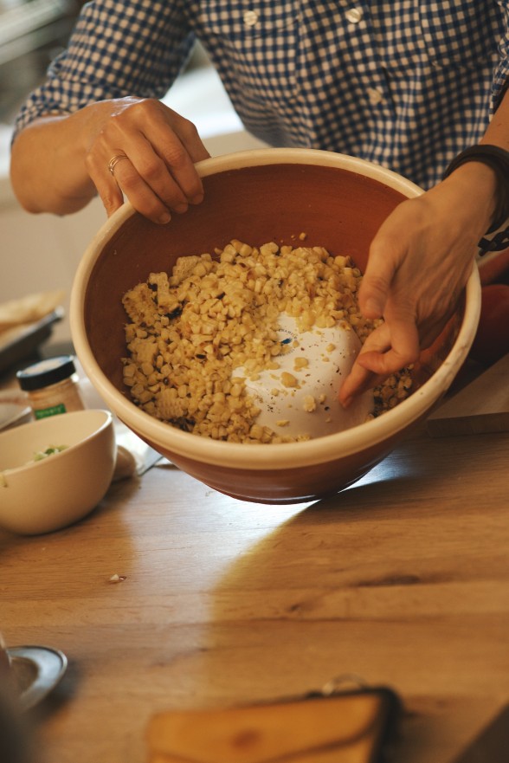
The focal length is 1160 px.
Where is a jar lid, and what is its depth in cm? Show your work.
Location: (46, 372)
Edges: (19, 383), (74, 362)
Apparent size = √((74 − 19)² + (383 − 362)²) = 59 px
Actual size ≈ 5.5 cm
Depth = focal length × actual size / apparent size = 1160 × 5.5 / 59 = 108.1 cm
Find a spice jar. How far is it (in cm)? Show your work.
Location: (52, 386)
Edges: (25, 368), (81, 409)
Apparent size = √((81 − 25)² + (409 − 368)²) = 69 px
Actual size ≈ 6.6 cm
Depth = focal length × actual size / apparent size = 1160 × 6.6 / 69 = 111.0 cm
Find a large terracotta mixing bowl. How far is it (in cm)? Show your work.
Location: (258, 218)
Edges: (202, 163), (327, 492)
Apparent size = √((327 − 202)² + (492 − 163)²) = 352 px
Actual size ≈ 27.7 cm
Depth = focal length × actual size / apparent size = 1160 × 27.7 / 352 = 91.3 cm
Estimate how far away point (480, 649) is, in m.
0.70
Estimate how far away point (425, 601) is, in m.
0.74
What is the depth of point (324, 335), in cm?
89.2
